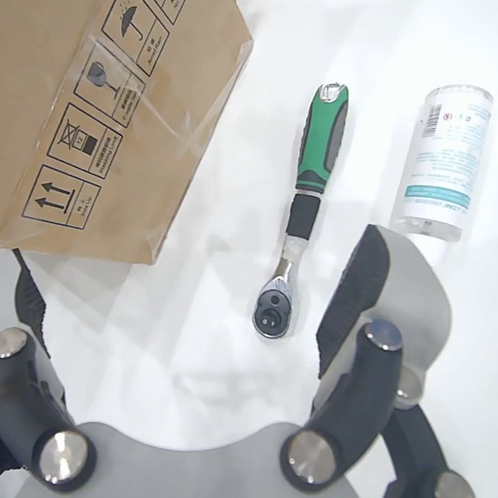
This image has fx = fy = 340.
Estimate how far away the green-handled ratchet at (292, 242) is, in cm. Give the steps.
Actual size ≈ 20.2 cm
Edges: (267, 337), (336, 83)
Size in the image = √((336 − 267)² + (337 − 83)²) = 263 px
Distance from the camera = focal length × actual size / size in the image = 340 × 20.2 / 263 = 26.1 cm
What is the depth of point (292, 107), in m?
0.299
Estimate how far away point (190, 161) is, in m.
0.310
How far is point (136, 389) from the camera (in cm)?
31.9
